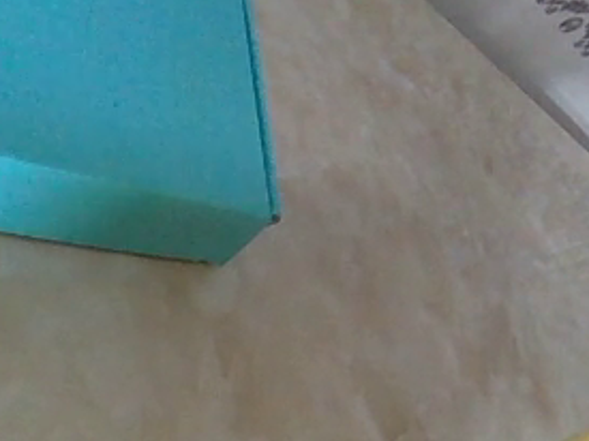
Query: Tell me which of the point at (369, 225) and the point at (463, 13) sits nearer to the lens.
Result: The point at (369, 225).
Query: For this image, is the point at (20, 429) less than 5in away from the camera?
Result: No.
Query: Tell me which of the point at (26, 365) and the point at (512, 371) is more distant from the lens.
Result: The point at (512, 371).
